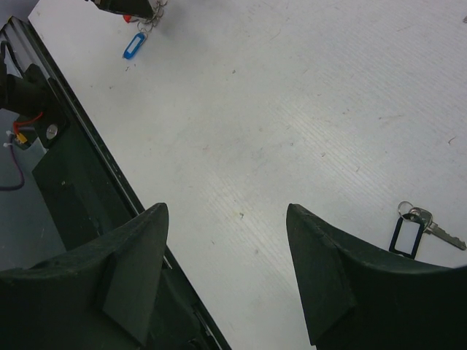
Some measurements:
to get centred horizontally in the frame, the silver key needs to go left.
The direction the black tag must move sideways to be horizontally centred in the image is left.
